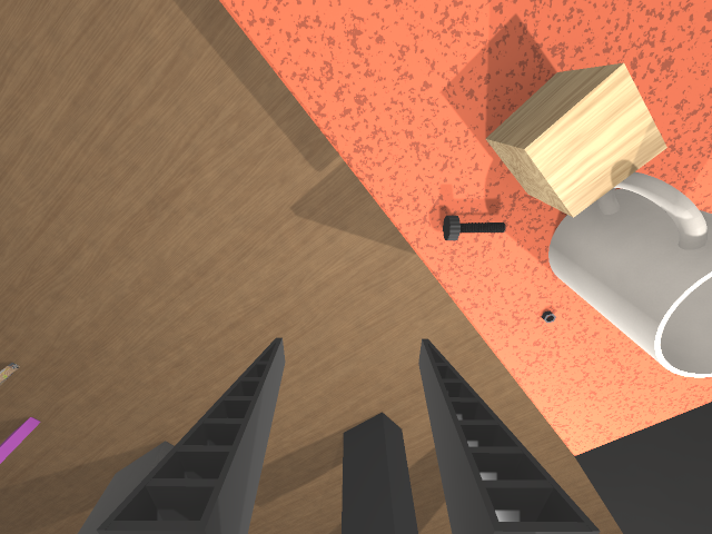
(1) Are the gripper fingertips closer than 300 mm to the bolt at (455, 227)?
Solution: yep
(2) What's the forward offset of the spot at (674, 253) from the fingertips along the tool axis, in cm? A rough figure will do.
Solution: 4 cm
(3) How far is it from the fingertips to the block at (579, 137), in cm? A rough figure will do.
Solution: 16 cm
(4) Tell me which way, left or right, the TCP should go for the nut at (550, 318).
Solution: right
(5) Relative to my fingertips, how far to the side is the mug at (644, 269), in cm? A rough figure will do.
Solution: right by 16 cm
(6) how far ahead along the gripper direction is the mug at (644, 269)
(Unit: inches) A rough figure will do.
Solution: 2 in
